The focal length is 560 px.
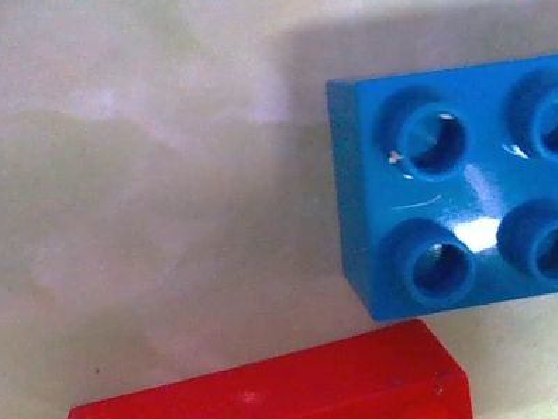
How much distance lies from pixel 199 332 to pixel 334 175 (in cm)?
3.4

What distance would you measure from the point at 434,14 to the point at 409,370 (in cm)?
5.3

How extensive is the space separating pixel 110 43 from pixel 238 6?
0.063 ft

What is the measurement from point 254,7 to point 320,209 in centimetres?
3.2

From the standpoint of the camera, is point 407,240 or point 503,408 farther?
point 503,408

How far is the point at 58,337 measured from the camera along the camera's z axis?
9.0 cm

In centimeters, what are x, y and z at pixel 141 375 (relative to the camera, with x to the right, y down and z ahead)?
(-2.4, 2.9, 9.3)

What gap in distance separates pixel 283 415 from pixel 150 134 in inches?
1.82

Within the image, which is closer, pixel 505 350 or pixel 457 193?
pixel 457 193

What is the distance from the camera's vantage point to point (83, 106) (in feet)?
0.270

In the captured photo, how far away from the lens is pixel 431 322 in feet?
0.317

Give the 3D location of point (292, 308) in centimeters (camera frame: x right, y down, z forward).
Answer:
(0.2, 1.7, 9.3)

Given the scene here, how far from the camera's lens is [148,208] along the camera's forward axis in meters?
0.087

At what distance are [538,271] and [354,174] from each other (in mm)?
27

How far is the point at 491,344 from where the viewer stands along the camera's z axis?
0.324 feet

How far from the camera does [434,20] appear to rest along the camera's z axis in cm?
8.5

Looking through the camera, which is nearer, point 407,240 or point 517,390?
point 407,240

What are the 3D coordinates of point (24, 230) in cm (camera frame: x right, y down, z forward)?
(-4.0, 0.3, 8.5)

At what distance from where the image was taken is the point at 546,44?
0.288 ft

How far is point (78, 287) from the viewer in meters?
0.088

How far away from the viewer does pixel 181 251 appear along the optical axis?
89 mm
